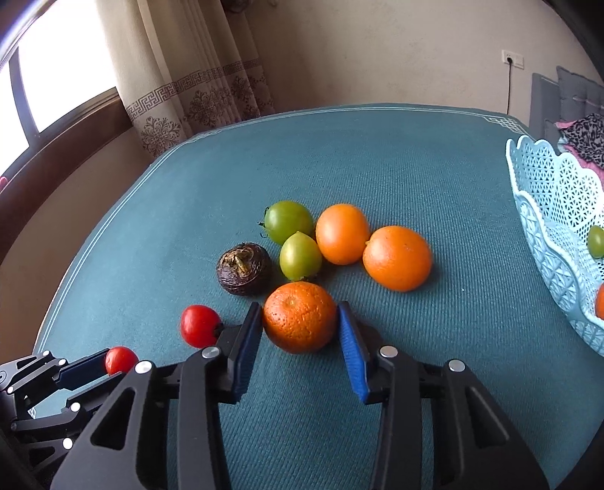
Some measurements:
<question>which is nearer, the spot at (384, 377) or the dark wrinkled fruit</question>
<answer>spot at (384, 377)</answer>
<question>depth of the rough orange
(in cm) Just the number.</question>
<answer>10.7</answer>
